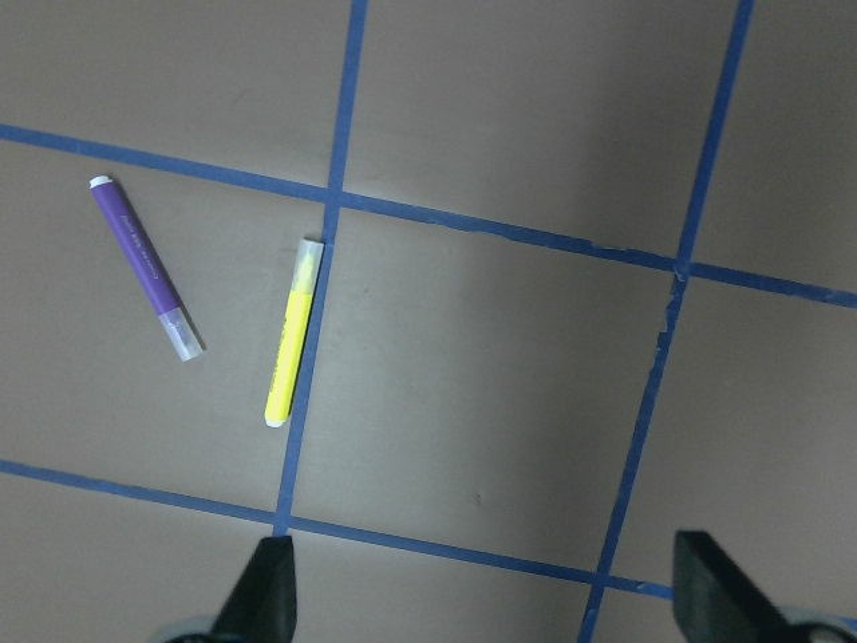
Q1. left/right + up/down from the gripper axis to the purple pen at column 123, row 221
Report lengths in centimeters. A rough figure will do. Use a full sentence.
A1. To line the gripper up with the purple pen at column 123, row 221 in its own frame, it should move 22 cm left and 10 cm up.

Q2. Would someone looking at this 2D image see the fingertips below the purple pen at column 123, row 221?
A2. Yes.

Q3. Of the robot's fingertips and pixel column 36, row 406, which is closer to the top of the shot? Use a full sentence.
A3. Pixel column 36, row 406 is nearer the top of the shot than the robot's fingertips.

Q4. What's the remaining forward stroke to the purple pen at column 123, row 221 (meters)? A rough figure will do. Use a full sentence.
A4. Along the gripper's pointing direction, the purple pen at column 123, row 221 lies ahead of the fingertips by 0.26 m.

